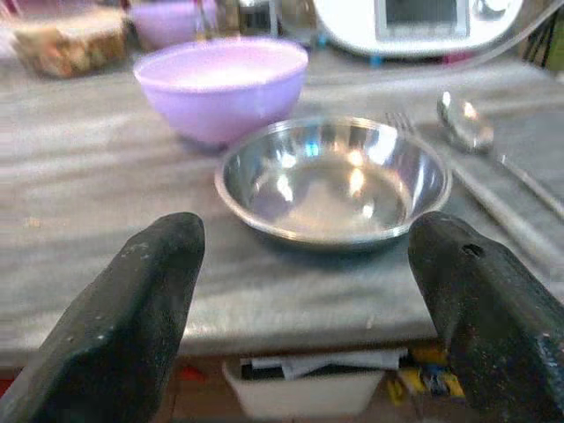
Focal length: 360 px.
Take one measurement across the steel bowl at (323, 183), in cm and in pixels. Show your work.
True size ≈ 13.4 cm
Endpoints: (215, 183), (451, 183)
Apparent size = 451 - 215 = 236 px
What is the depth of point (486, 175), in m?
0.258
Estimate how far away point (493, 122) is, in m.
0.330
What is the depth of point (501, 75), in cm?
42.8
